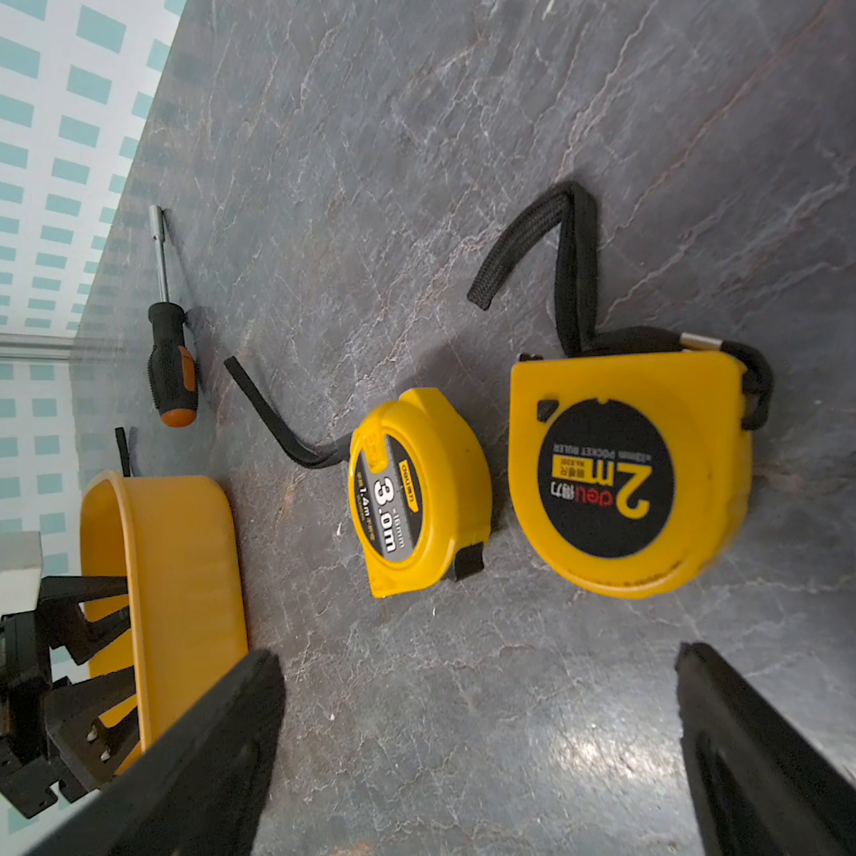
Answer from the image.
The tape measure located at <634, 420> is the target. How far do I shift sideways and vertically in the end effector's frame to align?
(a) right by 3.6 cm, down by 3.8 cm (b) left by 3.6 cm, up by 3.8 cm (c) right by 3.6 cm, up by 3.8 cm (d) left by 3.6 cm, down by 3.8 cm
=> c
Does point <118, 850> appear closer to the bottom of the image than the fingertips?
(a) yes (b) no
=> a
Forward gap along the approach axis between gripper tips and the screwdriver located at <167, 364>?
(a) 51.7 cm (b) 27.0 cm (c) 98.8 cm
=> b
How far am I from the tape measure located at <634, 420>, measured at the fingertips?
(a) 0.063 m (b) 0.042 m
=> a
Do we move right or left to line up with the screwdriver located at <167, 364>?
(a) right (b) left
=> b
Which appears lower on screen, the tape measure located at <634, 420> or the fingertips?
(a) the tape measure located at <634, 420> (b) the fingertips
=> b
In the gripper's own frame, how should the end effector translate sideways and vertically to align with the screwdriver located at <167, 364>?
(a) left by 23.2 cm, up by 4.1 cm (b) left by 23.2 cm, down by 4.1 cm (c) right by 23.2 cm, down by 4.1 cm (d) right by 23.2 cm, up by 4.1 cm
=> b
